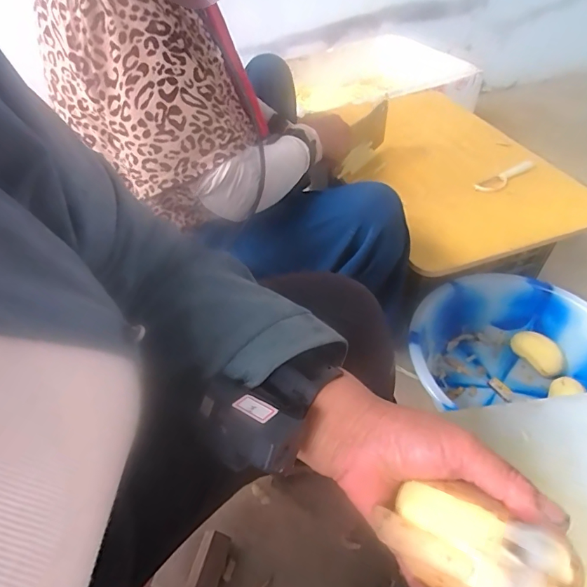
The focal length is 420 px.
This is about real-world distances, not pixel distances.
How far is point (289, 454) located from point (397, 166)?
0.76 meters

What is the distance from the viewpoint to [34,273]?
0.626 ft

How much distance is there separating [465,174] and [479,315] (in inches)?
11.55

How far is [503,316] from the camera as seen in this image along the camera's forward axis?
2.892 ft

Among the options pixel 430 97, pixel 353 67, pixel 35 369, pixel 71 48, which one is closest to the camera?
pixel 35 369

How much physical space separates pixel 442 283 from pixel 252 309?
62.0 centimetres

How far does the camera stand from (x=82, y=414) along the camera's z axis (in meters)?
0.19

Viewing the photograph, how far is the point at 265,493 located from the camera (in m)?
0.69

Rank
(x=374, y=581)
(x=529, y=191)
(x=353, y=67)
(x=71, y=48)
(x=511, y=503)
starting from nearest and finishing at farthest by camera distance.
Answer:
(x=511, y=503)
(x=71, y=48)
(x=374, y=581)
(x=529, y=191)
(x=353, y=67)

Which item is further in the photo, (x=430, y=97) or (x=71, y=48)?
(x=430, y=97)

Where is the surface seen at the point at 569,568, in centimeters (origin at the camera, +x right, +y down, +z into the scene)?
(13.6, 13.5, 20.3)

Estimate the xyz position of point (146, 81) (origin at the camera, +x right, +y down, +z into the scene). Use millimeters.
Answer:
(-151, -219, 434)

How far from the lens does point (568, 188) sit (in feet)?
2.50

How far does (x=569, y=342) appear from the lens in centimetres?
82.5

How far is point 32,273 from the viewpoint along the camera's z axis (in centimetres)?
19.0

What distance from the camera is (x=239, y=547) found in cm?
63.8

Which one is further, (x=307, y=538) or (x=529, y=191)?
(x=529, y=191)

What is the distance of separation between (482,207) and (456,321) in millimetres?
248

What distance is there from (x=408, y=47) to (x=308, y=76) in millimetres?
323

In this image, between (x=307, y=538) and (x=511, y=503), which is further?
(x=307, y=538)

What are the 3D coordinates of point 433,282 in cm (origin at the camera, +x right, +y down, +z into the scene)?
(27.4, -2.0, 81.0)

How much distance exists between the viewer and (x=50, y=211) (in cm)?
20.8

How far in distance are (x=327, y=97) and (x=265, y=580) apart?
134.9 centimetres
